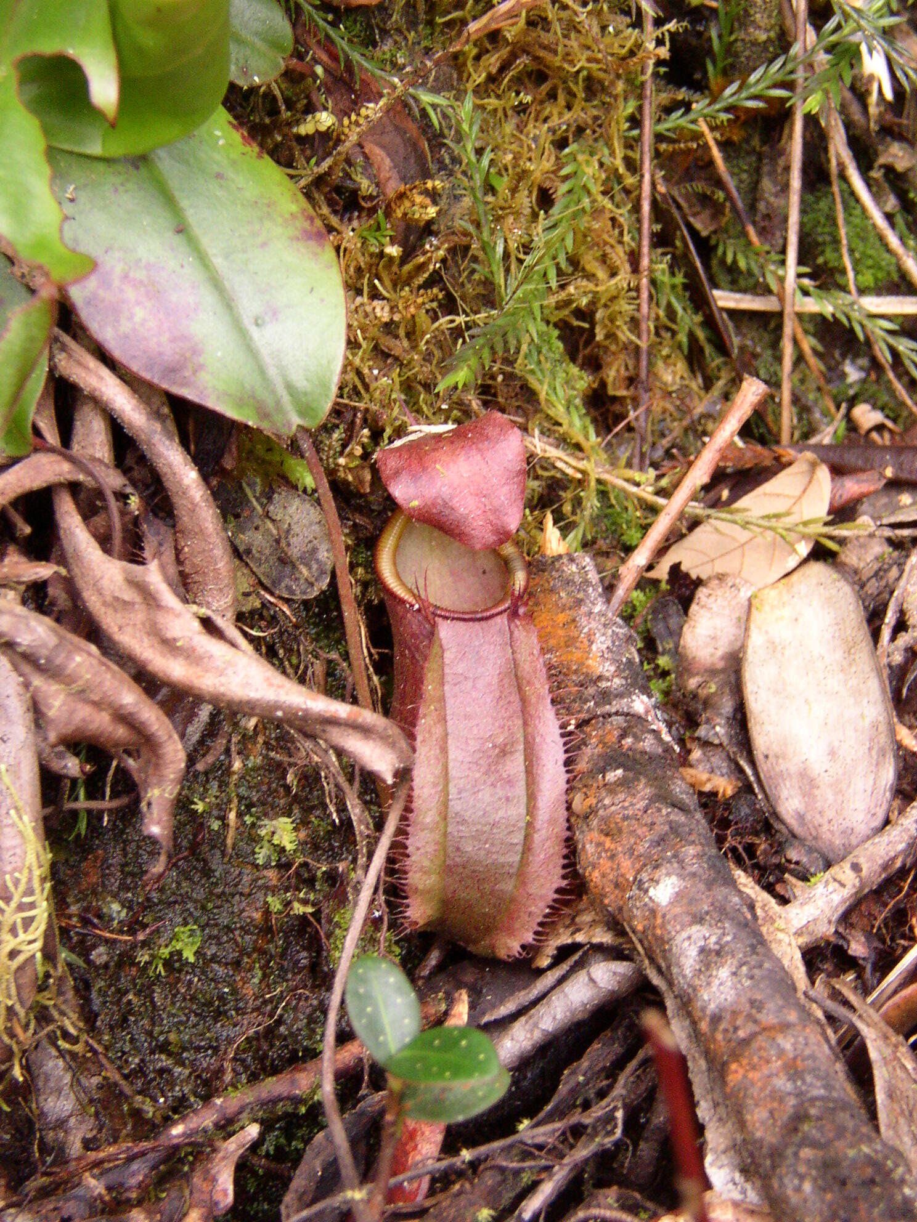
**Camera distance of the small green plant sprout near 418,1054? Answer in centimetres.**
18.0 centimetres.

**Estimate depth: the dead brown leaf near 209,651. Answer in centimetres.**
21.0 centimetres.

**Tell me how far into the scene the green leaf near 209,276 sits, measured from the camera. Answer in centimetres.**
21.1 centimetres.

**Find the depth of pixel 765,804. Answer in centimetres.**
25.6 centimetres.

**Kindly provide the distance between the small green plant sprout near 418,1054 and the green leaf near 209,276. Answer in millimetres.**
144 millimetres.

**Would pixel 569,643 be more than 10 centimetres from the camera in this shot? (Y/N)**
Y.

